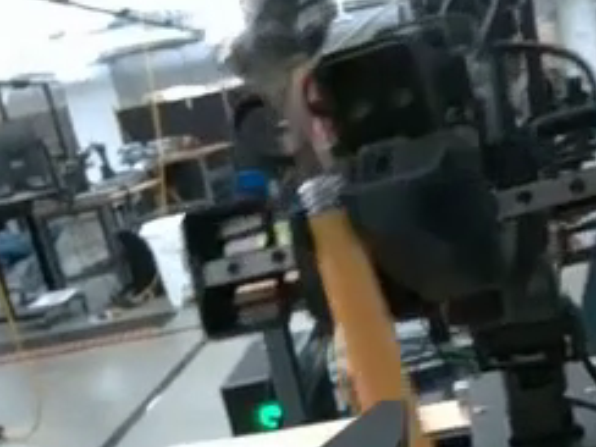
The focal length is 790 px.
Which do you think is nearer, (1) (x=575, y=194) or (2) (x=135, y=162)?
(1) (x=575, y=194)

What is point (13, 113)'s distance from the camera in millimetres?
5597

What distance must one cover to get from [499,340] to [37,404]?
12.913 feet

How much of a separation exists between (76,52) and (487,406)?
17.197 feet

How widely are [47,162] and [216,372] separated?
2.290m

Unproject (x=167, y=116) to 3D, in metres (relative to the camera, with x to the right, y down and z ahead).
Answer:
(-0.842, -0.708, 5.656)

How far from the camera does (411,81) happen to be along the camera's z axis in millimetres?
326

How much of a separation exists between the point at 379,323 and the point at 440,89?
11.2 cm

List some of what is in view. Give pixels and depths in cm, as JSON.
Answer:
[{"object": "upright spoon", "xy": [355, 318], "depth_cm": 27.0}]

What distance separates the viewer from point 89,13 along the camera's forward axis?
217.68 inches

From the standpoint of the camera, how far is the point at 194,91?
5622 millimetres

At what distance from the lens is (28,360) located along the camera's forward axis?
5145 mm

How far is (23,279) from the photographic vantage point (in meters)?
5.717

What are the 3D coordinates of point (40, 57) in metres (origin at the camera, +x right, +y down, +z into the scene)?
(-1.602, -1.043, 5.550)

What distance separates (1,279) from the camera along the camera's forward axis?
5.591m

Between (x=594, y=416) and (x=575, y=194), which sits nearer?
(x=575, y=194)

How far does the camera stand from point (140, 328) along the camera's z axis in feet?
17.323

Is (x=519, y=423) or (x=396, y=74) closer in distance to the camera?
(x=396, y=74)
